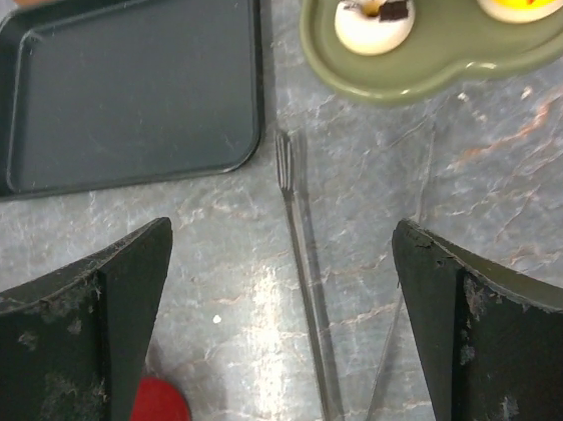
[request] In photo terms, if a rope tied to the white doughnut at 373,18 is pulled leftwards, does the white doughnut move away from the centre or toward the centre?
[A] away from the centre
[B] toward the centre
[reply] B
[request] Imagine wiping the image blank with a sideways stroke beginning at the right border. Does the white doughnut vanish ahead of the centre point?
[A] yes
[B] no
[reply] A
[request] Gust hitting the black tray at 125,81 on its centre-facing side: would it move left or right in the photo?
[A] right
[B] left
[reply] B
